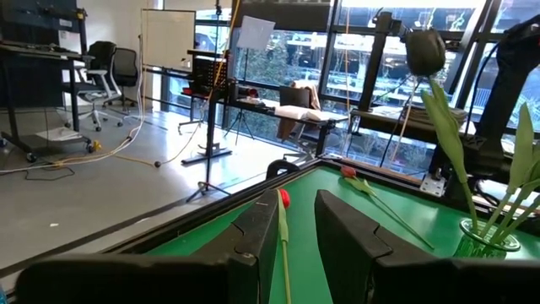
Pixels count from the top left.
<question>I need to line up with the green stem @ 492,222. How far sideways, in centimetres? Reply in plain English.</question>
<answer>Best guess: 21.2 centimeters to the right.</answer>
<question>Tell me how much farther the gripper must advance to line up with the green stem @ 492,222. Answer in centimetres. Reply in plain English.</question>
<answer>13.9 centimeters along the approach axis.</answer>
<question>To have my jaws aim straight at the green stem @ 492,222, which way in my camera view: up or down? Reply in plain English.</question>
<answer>Move down in the image.</answer>
